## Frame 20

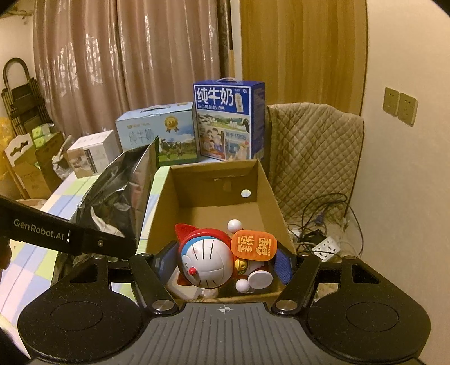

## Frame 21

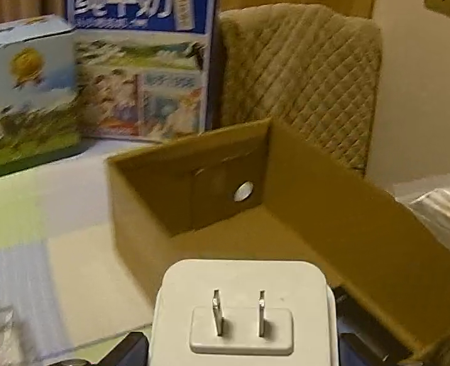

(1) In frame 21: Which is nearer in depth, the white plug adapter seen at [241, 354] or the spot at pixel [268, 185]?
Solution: The white plug adapter seen at [241, 354].
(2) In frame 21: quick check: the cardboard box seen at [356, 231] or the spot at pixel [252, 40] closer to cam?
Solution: The cardboard box seen at [356, 231].
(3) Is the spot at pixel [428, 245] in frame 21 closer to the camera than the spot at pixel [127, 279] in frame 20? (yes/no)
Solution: No.
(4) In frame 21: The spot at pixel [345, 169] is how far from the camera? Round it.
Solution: 0.48m.
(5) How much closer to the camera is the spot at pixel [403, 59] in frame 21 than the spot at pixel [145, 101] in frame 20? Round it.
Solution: 0.53m.
